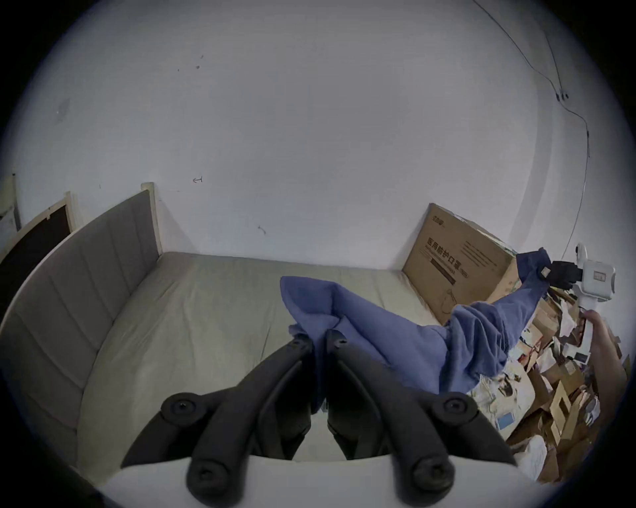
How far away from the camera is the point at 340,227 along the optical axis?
97.2 centimetres

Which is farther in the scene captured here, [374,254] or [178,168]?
[374,254]

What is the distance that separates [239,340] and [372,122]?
1042 millimetres

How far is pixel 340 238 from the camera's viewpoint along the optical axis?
3.302 feet

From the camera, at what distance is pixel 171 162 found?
24.44 inches

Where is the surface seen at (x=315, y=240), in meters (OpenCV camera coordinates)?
(-0.013, -0.077, 0.984)

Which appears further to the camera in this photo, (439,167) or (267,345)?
(439,167)

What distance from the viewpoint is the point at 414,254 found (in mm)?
1115

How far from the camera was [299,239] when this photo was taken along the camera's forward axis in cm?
96.4

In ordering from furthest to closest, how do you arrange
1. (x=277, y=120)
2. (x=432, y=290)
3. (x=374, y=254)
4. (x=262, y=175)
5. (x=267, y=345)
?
(x=374, y=254) > (x=432, y=290) > (x=262, y=175) > (x=277, y=120) > (x=267, y=345)

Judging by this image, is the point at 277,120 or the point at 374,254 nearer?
the point at 277,120

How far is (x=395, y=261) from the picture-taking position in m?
1.17

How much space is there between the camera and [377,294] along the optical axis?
0.93 m

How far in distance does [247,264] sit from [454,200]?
1.32 metres

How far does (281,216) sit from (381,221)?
53.7 centimetres

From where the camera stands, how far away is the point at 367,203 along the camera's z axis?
0.93m

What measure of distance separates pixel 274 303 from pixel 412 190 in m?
0.92

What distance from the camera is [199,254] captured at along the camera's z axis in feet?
2.88

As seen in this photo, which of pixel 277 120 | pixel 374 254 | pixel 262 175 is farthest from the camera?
pixel 374 254

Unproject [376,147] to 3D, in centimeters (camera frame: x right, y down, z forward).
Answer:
(27.9, -51.6, 77.8)

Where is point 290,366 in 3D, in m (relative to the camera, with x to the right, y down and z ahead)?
(-0.012, 0.049, 0.073)

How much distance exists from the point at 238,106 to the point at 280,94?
0.600ft

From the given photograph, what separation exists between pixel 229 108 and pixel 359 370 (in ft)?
3.00
